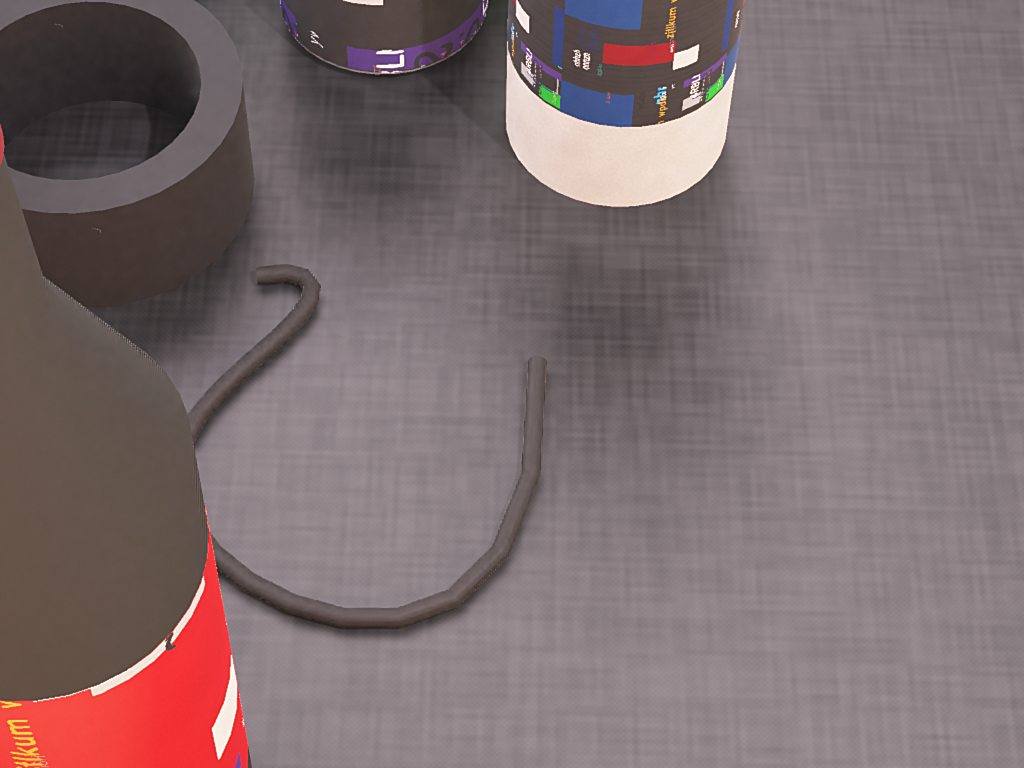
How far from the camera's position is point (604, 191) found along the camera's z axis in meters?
0.748

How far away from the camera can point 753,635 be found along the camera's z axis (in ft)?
2.171

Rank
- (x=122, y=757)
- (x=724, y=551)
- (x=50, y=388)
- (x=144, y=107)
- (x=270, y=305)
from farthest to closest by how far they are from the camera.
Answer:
1. (x=144, y=107)
2. (x=270, y=305)
3. (x=724, y=551)
4. (x=122, y=757)
5. (x=50, y=388)

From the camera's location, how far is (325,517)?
68.2 cm

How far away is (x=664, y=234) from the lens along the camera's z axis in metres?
0.747

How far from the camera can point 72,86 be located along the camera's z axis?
30.23 inches

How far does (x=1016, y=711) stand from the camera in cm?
64.9

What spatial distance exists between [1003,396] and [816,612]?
0.102 m

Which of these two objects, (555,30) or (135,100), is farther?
(135,100)

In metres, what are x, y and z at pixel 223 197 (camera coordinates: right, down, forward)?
(-0.092, -0.060, 0.722)

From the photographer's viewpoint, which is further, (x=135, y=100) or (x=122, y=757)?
(x=135, y=100)

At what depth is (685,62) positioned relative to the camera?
0.702 m

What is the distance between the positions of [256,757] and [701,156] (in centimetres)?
25.3

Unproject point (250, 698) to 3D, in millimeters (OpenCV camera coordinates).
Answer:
(-75, 90, 647)

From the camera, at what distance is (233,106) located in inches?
28.04

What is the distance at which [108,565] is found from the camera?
45.3cm

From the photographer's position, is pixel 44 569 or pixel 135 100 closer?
pixel 44 569

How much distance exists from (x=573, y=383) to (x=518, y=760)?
13.1cm

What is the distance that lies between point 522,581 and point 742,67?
22.2 centimetres

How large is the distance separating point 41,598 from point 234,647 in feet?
0.690

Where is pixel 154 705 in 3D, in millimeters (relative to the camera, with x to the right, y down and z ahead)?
(-80, 72, 504)

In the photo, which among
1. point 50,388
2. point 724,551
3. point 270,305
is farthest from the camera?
point 270,305

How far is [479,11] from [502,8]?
21 mm
